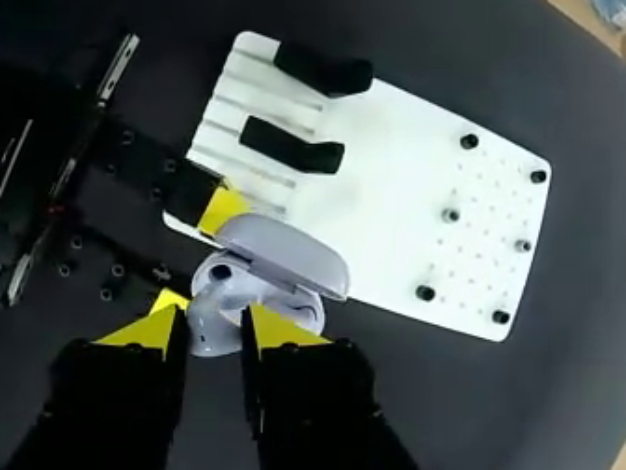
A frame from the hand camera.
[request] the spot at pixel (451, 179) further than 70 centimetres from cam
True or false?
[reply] False.
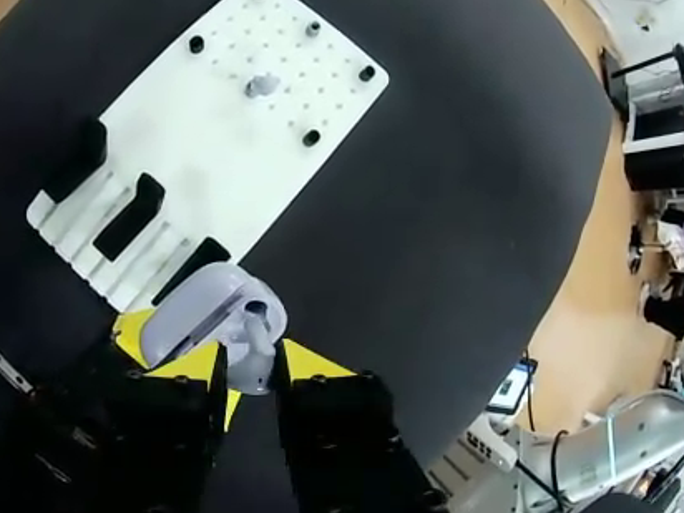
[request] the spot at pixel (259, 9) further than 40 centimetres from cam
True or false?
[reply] False.
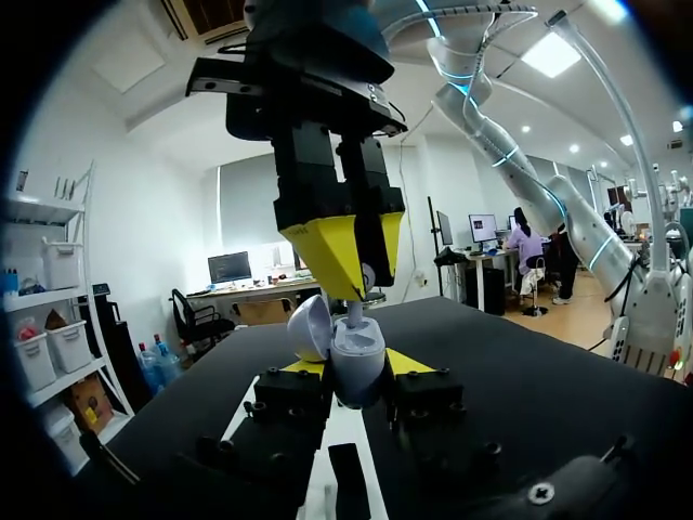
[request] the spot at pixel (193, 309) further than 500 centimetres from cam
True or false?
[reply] False.
